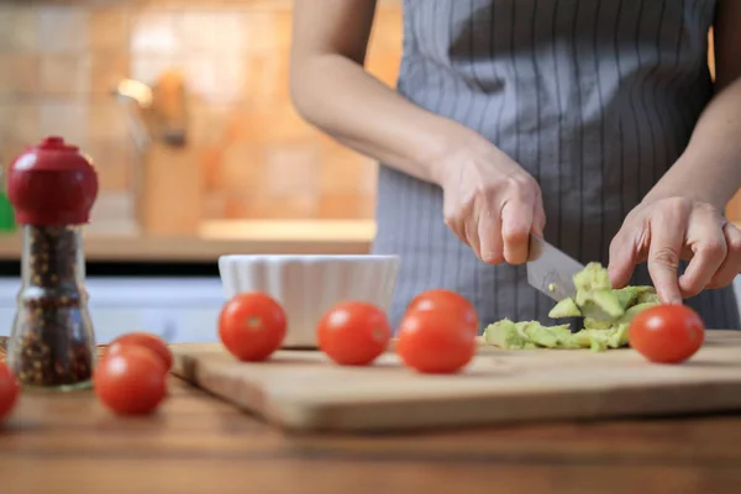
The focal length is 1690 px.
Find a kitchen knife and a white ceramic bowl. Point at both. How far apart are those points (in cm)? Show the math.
Kitchen knife: at (551, 269), depth: about 118.1 cm
White ceramic bowl: at (310, 285), depth: about 110.9 cm
Gap across the image: about 16.6 cm
Depth gap = 118.1 - 110.9 = 7.2 cm
Total distance = sqrt(gap across the image^2 + depth gap^2) = sqrt(16.6^2 + 7.2^2) = 18.1 cm
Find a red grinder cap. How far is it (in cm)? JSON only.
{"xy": [52, 184], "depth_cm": 92.0}
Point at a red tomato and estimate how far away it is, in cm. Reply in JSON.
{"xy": [435, 342], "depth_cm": 91.8}
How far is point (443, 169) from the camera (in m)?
1.203
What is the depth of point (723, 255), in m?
1.143
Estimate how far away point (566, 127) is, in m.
1.290
